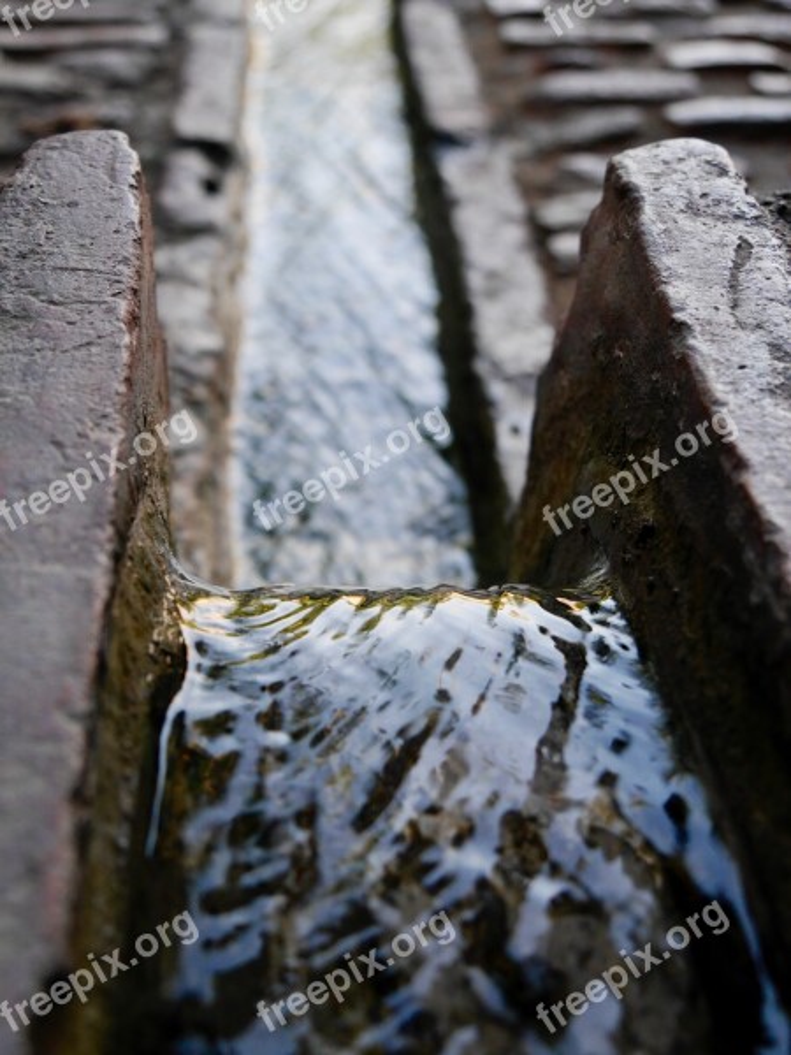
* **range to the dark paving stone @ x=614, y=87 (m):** 1.57
